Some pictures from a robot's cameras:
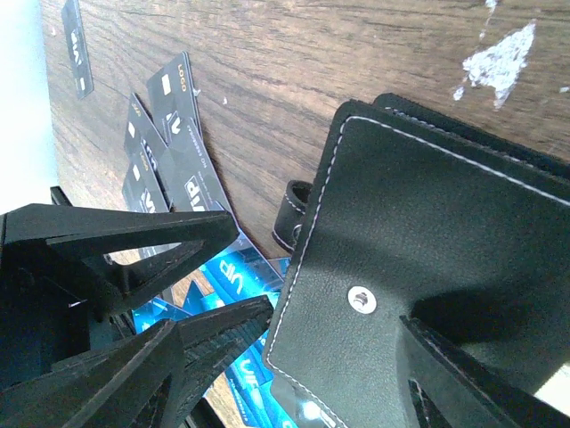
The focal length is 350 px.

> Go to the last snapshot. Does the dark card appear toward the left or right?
Left
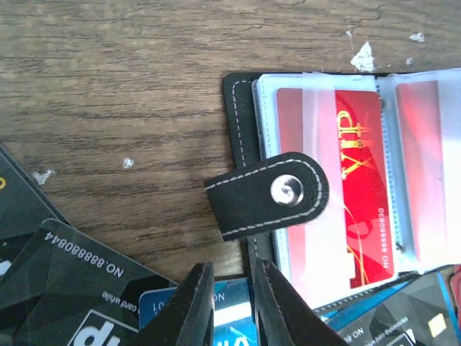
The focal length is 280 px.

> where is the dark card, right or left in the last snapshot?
Left
